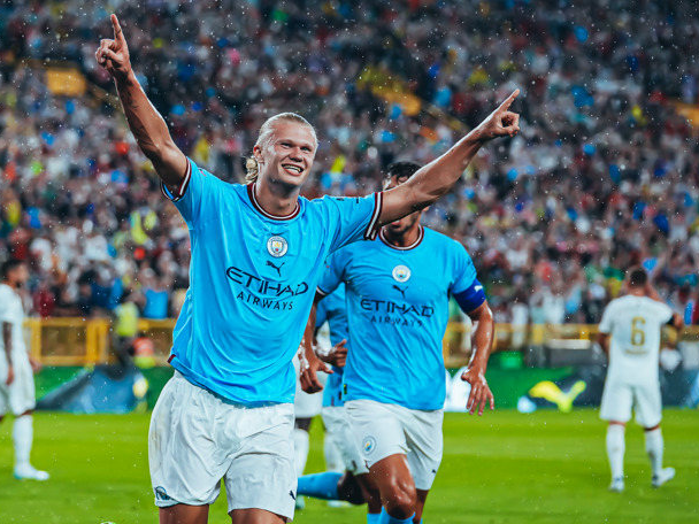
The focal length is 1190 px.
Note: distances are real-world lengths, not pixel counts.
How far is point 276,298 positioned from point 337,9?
93.0 feet

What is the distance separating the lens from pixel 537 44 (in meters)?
32.8

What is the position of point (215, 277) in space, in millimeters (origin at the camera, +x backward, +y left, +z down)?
(-4608, 518, 60)

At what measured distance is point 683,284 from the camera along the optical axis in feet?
80.2

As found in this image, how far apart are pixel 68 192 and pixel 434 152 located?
31.0ft

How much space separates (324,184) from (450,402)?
692 centimetres

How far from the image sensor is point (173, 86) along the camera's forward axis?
27.3 metres

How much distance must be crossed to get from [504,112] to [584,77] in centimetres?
2801

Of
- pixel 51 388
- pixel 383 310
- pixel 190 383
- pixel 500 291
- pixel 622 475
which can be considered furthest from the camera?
pixel 500 291

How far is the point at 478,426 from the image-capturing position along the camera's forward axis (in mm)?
17759

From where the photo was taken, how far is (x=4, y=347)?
11.5 meters

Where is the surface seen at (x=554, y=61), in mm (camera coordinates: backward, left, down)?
(-32220, -5489, -5372)

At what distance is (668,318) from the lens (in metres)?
11.8

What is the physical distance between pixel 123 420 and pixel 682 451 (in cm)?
797

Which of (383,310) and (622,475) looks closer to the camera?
(383,310)

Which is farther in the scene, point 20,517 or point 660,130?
point 660,130

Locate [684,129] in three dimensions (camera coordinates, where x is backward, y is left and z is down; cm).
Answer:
(-3120, -865, -343)

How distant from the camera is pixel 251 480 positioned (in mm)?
4555

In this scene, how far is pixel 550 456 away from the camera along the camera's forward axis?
14.2 metres

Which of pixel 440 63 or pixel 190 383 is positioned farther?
pixel 440 63

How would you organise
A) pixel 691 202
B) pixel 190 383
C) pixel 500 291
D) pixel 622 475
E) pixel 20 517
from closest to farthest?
pixel 190 383 < pixel 20 517 < pixel 622 475 < pixel 500 291 < pixel 691 202

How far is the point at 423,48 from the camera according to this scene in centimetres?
3168

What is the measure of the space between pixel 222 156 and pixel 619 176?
9.57 m
